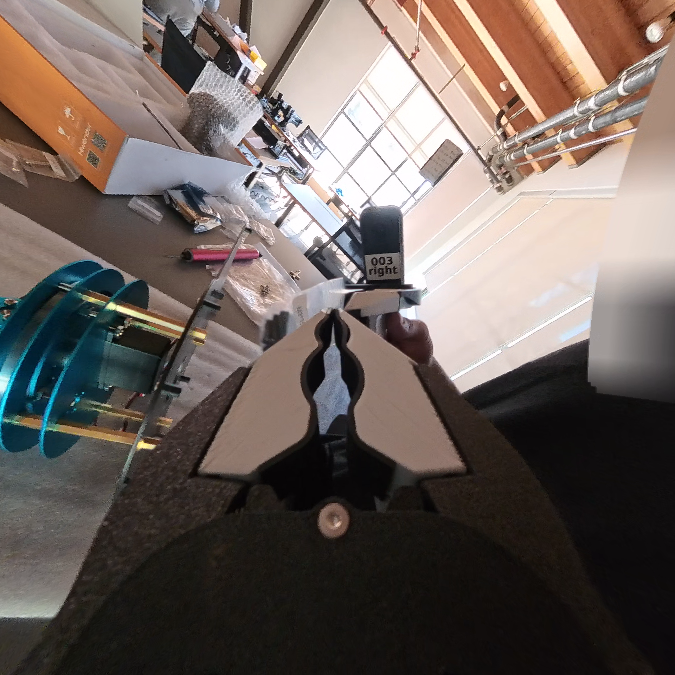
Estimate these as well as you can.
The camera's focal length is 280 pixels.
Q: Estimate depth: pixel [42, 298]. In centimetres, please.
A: about 14.6 centimetres
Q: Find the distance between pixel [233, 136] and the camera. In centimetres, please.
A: about 59.0 centimetres
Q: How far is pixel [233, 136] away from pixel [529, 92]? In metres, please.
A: about 4.611 metres
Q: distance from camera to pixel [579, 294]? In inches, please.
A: about 83.9 inches
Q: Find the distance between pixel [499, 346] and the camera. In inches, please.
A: about 93.9 inches
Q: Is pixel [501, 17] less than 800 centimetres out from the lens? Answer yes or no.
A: yes
